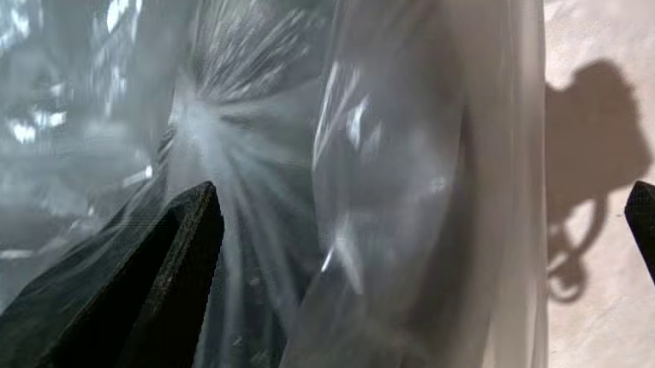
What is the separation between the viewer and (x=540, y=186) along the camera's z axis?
1.203 ft

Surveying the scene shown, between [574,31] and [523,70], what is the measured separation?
0.132 feet

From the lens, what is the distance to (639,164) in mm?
351

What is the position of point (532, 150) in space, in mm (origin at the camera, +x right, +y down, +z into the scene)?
(138, -23, 358)

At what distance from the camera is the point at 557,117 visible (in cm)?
35.5

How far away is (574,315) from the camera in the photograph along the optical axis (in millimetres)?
386

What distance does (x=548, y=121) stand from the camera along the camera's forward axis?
14.03 inches

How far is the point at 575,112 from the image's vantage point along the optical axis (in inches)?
13.86

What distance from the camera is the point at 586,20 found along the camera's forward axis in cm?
33.8

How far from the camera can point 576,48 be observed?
0.343 meters

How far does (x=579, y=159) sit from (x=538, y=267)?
0.269 ft

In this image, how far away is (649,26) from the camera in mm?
331

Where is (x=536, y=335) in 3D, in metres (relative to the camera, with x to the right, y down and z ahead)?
(0.157, 0.113, 0.393)

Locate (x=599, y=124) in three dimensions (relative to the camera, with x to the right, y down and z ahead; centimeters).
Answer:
(18.1, -4.0, 35.1)
